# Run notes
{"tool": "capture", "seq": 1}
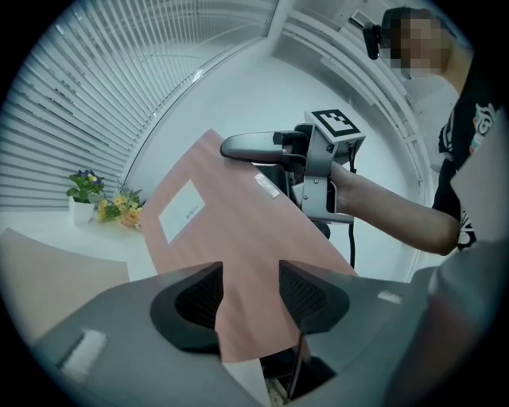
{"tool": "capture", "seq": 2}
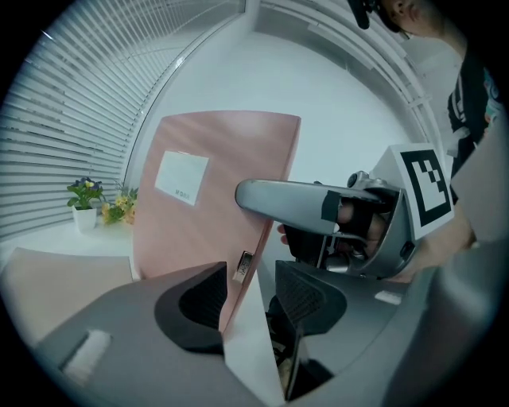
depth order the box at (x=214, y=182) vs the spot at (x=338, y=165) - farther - The spot at (x=338, y=165)
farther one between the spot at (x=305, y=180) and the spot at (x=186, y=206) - The spot at (x=305, y=180)
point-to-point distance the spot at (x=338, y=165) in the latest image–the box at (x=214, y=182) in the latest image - 96 centimetres
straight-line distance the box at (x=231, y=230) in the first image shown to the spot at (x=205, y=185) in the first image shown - 7 centimetres
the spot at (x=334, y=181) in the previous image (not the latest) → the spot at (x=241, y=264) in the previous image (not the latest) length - 14 centimetres
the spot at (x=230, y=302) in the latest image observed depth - 11 centimetres
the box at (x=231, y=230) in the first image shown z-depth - 13 centimetres
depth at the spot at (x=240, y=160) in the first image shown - 14 centimetres
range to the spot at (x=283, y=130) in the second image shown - 10 centimetres
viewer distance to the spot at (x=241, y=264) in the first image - 12 centimetres
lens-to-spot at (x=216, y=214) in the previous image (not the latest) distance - 14 centimetres
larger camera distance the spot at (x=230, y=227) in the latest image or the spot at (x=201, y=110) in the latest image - The spot at (x=201, y=110) in the latest image
